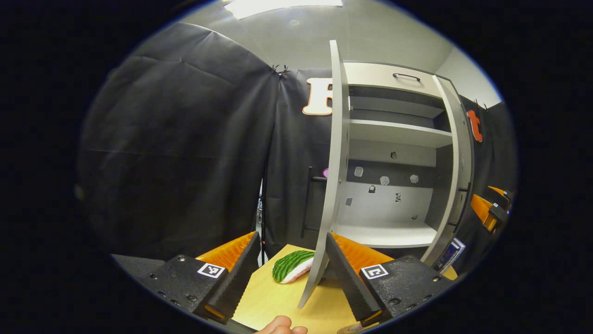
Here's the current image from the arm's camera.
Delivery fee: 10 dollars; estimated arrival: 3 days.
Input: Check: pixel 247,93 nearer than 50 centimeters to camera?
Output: no
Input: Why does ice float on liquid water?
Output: Ice floats because it is less dense than liquid water.
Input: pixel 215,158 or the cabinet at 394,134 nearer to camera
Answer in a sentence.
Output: Pretty sure it's the cabinet at 394,134.
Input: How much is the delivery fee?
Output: 10 dollars
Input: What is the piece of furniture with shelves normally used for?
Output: Storing things
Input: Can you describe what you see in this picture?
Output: My two gripper fingers with orange parts reach toward an open pale cabinet with shelves, with a green and white object on a yellowish surface and black curtains behind.
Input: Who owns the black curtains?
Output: I can't tell from the photo who owns them.
